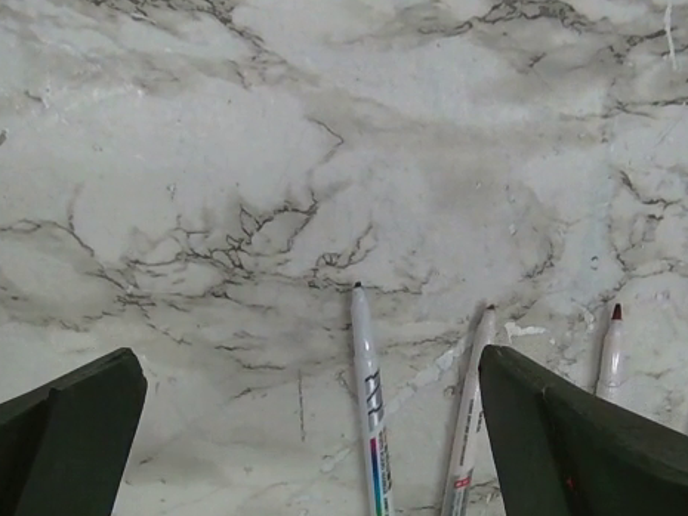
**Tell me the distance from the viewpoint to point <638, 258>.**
9.8in

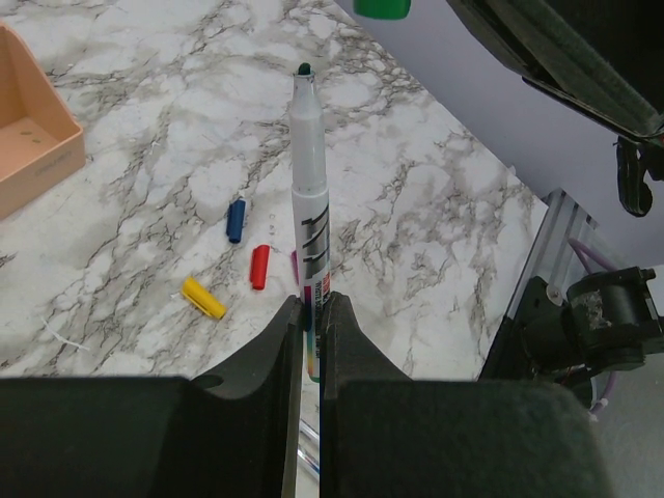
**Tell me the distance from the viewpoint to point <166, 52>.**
16.9in

